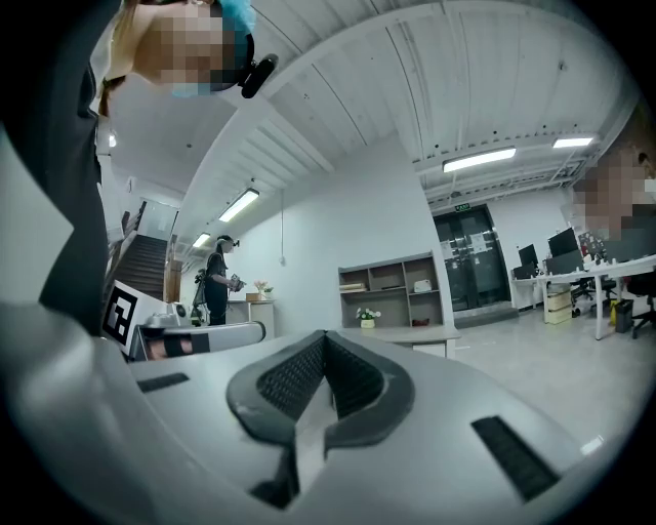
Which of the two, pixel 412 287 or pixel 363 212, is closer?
pixel 412 287

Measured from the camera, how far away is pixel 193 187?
180.6cm

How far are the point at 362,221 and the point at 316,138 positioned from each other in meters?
1.24

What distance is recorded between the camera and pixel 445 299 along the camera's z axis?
1103 millimetres

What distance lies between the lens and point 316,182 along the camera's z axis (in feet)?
7.07

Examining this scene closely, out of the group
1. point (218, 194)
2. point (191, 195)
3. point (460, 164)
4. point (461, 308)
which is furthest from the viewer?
point (461, 308)

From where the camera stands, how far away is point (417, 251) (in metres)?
1.30

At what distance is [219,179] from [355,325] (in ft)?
9.63

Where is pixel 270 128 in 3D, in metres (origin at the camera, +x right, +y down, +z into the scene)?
(-0.707, -1.554, 1.465)

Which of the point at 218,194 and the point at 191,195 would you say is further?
the point at 218,194

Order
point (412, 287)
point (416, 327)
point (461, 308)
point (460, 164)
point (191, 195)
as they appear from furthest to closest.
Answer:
point (461, 308) → point (191, 195) → point (460, 164) → point (412, 287) → point (416, 327)

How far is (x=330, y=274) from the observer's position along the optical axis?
5.825ft

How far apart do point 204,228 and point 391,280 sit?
4.52m

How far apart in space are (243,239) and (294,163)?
6.516 ft

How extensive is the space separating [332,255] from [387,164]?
1.27 metres

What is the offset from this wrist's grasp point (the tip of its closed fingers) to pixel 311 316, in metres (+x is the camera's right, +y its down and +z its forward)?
(-0.214, 0.672, 1.724)

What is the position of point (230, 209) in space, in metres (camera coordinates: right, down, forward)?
(-1.707, -0.833, 2.336)

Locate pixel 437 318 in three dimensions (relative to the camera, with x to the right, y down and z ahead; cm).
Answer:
(92.0, 51.5, 110.3)

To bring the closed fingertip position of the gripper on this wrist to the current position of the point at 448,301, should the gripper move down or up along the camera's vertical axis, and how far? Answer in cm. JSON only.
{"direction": "down", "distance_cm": 32.1}

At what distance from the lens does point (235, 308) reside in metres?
2.09

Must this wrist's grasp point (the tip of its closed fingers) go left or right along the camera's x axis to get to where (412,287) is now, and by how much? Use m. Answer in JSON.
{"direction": "right", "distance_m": 0.755}

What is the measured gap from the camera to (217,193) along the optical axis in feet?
7.77

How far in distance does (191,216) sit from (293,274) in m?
3.04

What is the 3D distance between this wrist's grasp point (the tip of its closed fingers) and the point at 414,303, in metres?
1.41

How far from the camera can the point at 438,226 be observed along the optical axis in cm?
345.4

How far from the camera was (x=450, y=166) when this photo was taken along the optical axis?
5.064 feet

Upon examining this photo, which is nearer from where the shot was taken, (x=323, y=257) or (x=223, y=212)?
(x=323, y=257)
